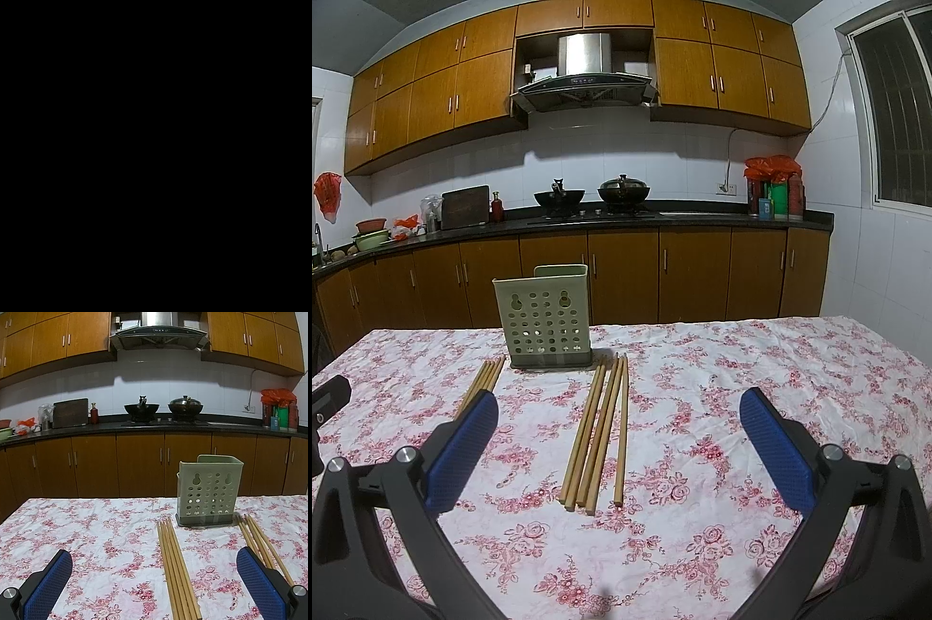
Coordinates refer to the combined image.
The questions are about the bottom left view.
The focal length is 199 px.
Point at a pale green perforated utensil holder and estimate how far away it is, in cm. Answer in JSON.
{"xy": [208, 493], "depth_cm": 40.1}
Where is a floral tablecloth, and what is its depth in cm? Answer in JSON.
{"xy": [78, 535], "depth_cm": 39.1}
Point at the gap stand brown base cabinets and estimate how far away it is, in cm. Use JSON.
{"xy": [139, 464], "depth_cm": 158.5}
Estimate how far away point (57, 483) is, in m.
1.630
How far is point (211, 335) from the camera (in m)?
1.327
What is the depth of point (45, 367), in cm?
148.9
